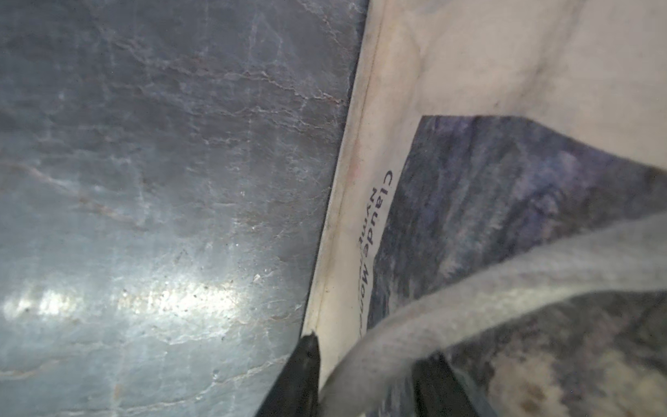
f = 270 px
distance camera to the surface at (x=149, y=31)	0.138 meters
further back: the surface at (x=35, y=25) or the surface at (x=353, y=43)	the surface at (x=353, y=43)
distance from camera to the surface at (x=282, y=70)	0.173 meters
